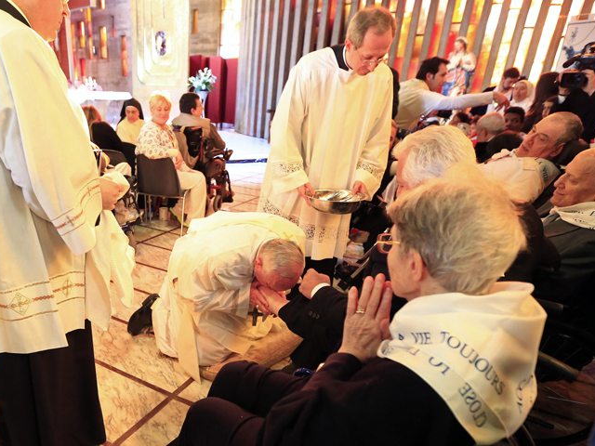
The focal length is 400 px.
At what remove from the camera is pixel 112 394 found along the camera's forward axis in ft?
6.63

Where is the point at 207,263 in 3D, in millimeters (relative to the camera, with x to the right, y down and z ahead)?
(-446, 201, 1970)

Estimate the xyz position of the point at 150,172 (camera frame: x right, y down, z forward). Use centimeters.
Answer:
(-151, -52, 408)

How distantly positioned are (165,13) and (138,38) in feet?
3.32

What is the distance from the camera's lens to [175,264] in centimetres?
216

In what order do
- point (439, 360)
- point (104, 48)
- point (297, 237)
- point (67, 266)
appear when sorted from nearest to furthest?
point (439, 360), point (67, 266), point (297, 237), point (104, 48)

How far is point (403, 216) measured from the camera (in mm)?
940

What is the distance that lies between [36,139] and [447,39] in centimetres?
1044

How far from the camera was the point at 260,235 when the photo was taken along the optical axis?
6.76ft

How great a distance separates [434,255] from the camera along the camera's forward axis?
35.8 inches

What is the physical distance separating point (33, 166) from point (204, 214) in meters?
3.42

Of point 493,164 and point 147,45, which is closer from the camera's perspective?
point 493,164

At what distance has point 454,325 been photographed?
32.4 inches

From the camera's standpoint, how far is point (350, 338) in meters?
1.08

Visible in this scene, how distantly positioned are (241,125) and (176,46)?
4480mm

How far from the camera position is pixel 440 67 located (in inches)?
142

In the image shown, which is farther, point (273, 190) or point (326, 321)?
point (273, 190)

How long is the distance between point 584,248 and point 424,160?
1072 millimetres

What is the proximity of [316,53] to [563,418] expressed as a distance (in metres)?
2.59

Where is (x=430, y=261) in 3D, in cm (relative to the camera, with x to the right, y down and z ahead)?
(31, 9, 92)

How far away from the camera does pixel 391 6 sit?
412 inches

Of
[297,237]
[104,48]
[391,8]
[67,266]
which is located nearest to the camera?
[67,266]

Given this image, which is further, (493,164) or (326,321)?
(493,164)
